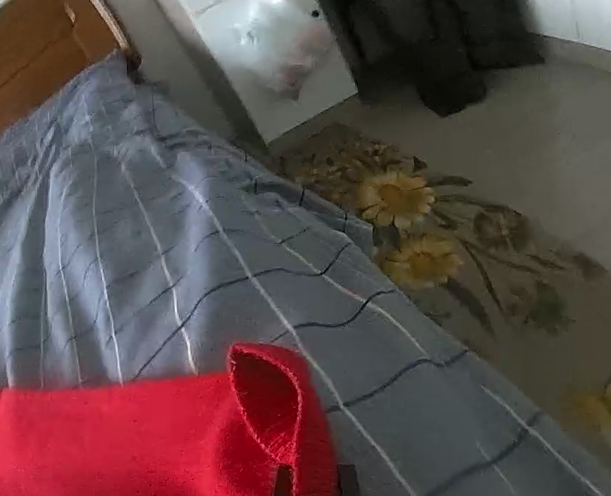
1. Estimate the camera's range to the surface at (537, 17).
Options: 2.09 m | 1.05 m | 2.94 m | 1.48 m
1.48 m
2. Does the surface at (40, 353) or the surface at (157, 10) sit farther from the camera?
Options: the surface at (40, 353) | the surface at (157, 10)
the surface at (157, 10)
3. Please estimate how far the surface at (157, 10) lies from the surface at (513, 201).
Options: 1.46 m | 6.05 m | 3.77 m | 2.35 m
1.46 m
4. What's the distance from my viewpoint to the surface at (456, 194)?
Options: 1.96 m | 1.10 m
1.10 m
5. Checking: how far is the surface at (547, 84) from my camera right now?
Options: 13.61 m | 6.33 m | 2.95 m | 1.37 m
1.37 m
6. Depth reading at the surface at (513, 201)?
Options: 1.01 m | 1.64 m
1.01 m
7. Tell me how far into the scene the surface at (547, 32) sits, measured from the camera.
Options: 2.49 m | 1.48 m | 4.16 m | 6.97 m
1.48 m
